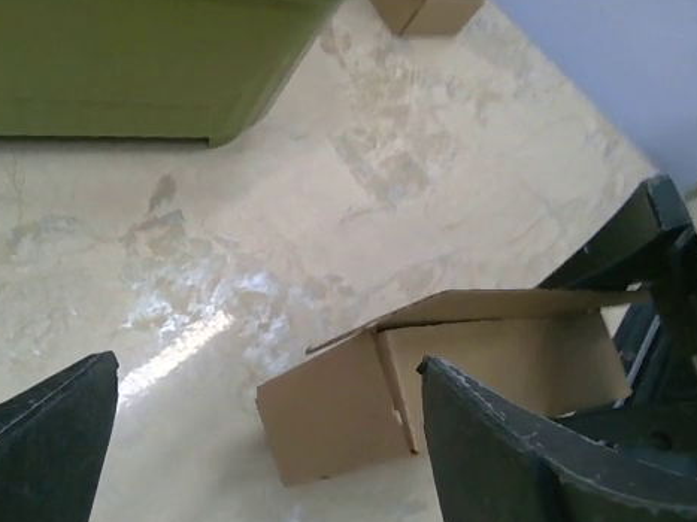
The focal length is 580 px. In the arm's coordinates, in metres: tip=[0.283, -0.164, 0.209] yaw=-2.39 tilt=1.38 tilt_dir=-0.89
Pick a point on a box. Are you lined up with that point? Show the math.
Box: pixel (344, 412)
Where the gripper would land if lowered vertically: (145, 491)
Error right in the picture ≈ 0.062 m
Error up in the picture ≈ 0.018 m
Picture right, in the arm's axes = (cos(yaw), sin(yaw)) = (cos(-2.39), sin(-2.39)) = (-0.731, -0.683)
Picture up, in the arm's axes = (-sin(yaw), cos(yaw)) = (0.683, -0.731)
Move = error right × picture right + error up × picture up = 0.062 × (-0.731, -0.683) + 0.018 × (0.683, -0.731) = (-0.033, -0.056) m
Goal = tip + move = (0.283, -0.164) + (-0.033, -0.056) = (0.250, -0.220) m
Distance to move = √((-0.033)² + (-0.056)²) = 0.065 m
Lined up (within 0.02 m)? 0.065 ≥ 0.02, so no
